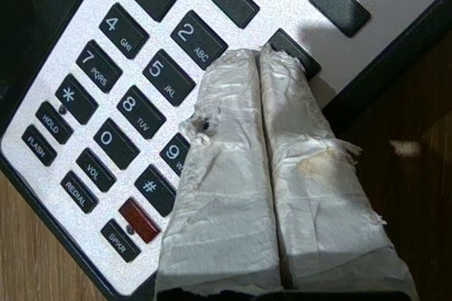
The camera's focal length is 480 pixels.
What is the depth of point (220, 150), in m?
0.09
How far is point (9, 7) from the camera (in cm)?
18.0
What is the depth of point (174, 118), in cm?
14.9
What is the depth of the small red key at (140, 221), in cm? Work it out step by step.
Real span ≈ 1.6 cm
Edges: (123, 204), (155, 237)
Span in the image = sqrt((155 - 123)^2 + (237 - 204)^2) = 46 px
Distance = focal length * real span / span in the image = 480 * 1.6 / 46 = 16.7 cm
